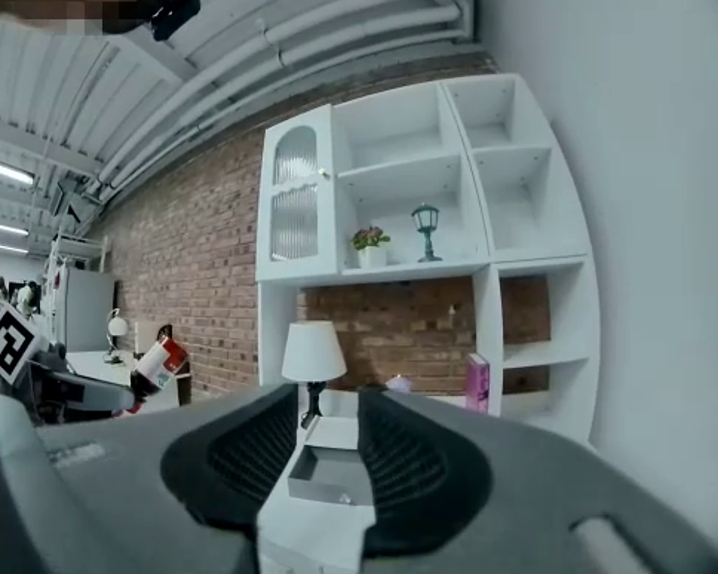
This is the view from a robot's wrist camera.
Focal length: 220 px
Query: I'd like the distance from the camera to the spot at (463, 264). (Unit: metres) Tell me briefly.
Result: Approximately 0.560m.
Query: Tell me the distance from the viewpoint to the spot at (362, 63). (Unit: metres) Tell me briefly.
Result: Around 1.026m.
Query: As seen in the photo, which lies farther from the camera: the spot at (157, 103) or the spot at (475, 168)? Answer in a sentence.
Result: I'd go with the spot at (157, 103).
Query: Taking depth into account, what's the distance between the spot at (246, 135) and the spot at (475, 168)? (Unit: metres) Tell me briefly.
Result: Around 1.481m.
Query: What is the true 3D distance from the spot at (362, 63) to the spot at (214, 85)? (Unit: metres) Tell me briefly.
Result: Best guess: 1.062m.
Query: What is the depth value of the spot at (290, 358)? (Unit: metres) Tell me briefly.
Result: About 0.684m from the camera.
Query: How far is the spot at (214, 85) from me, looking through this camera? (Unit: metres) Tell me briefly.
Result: 1.028m.
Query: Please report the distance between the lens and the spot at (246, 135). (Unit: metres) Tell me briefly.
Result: Close to 1.239m.
